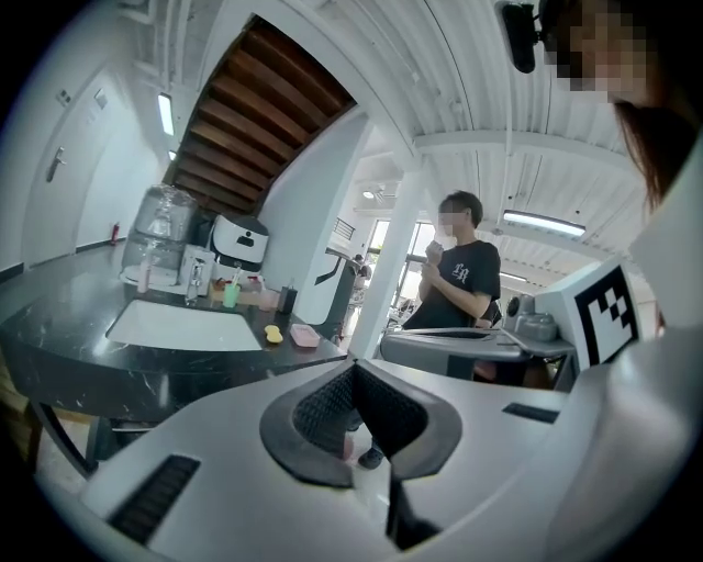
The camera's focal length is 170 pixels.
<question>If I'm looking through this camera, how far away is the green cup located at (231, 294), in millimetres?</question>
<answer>Roughly 617 millimetres.</answer>
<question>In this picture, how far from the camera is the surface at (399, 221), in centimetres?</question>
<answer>Roughly 180.7 centimetres.</answer>
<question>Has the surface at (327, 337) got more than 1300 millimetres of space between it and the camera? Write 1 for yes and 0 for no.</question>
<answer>1</answer>
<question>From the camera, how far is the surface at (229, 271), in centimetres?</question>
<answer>Roughly 131.8 centimetres.</answer>
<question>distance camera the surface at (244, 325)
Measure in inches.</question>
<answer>Roughly 21.7 inches.</answer>
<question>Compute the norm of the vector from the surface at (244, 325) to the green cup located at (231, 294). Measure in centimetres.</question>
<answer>Roughly 16.9 centimetres.</answer>
